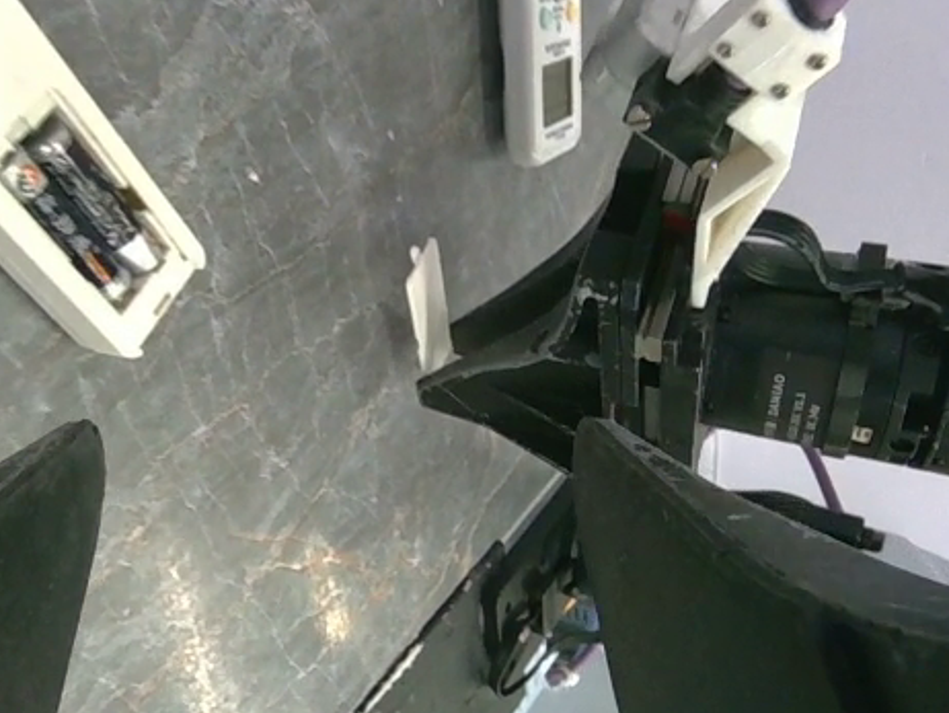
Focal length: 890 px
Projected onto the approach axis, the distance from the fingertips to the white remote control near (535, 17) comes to 234mm.
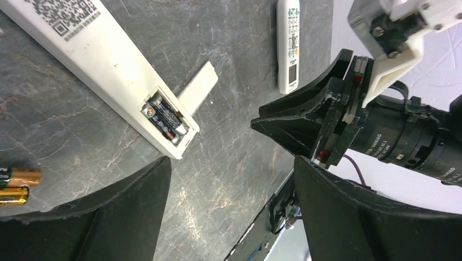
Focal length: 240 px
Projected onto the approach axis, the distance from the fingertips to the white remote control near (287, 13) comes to 240mm.
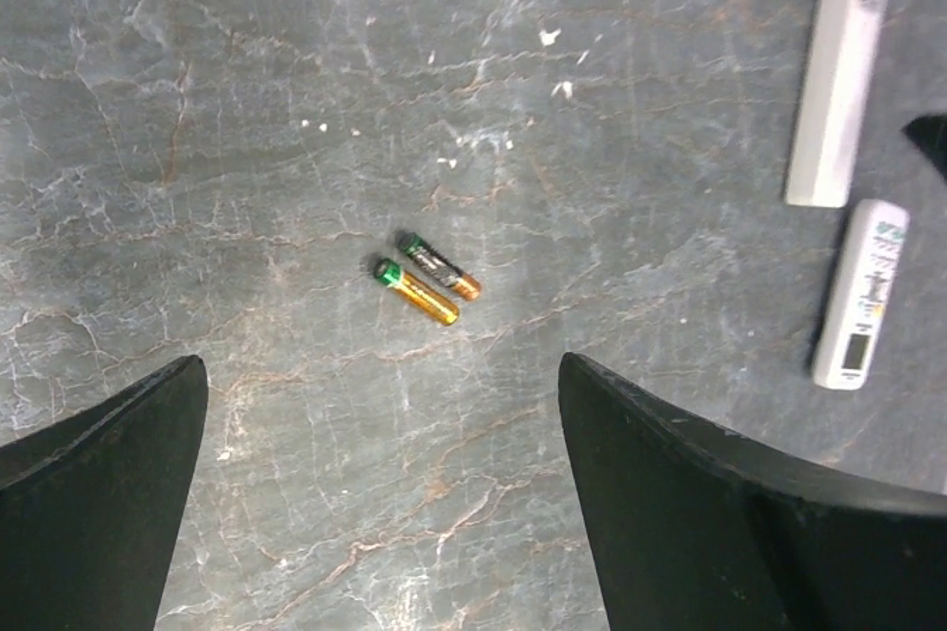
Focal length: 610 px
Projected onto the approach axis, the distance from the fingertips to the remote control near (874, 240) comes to 203mm.
